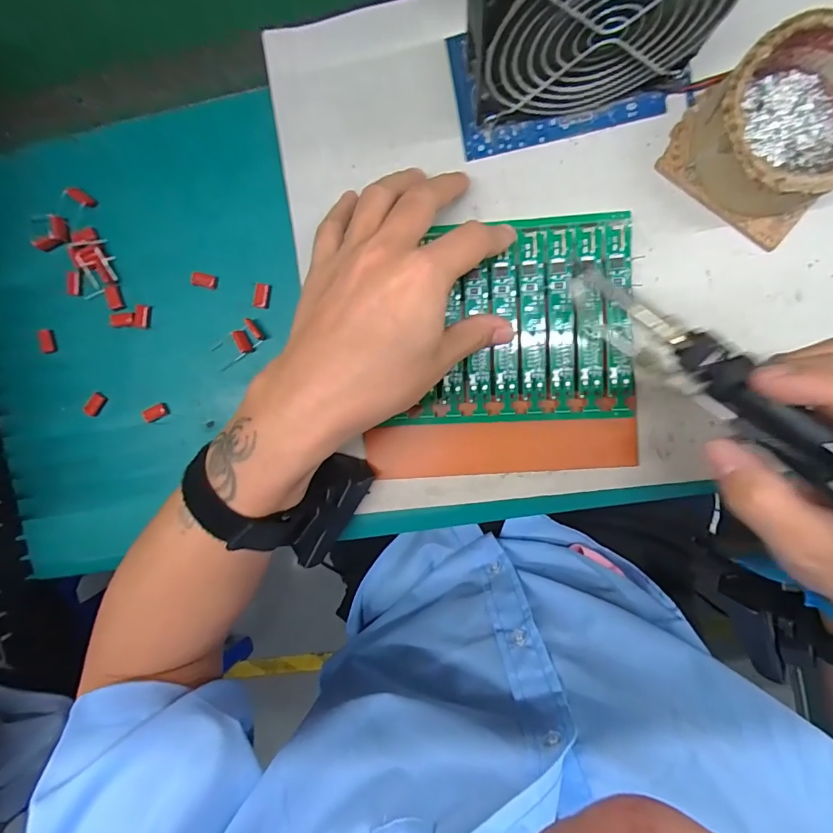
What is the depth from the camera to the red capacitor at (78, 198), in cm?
31.0
